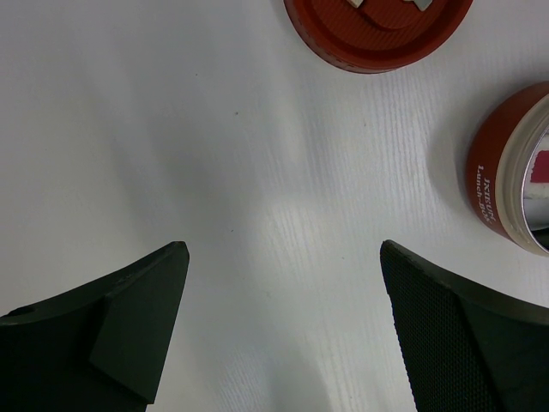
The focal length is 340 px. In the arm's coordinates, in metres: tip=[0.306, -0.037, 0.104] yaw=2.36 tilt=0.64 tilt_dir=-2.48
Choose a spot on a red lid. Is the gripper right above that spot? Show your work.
Red lid: pixel (363, 36)
Spot straight below the gripper: (270, 204)
Offset right in the image ~ 0.056 m
Offset up in the image ~ 0.106 m
Image right, in the arm's axes = (cos(yaw), sin(yaw)) = (cos(2.36), sin(2.36)) = (-0.710, 0.704)
Image up, in the arm's axes = (-sin(yaw), cos(yaw)) = (-0.704, -0.710)
Move = offset right * image right + offset up * image up = 0.056 * (-0.710, 0.704) + 0.106 * (-0.704, -0.710) = (-0.114, -0.036) m
Goal = tip + move = (0.306, -0.037) + (-0.114, -0.036) = (0.192, -0.073) m
Length of the move = sqrt((-0.114)**2 + (-0.036)**2) = 0.120 m
Lined up (within 0.02 m)? 0.120 >= 0.02, so no
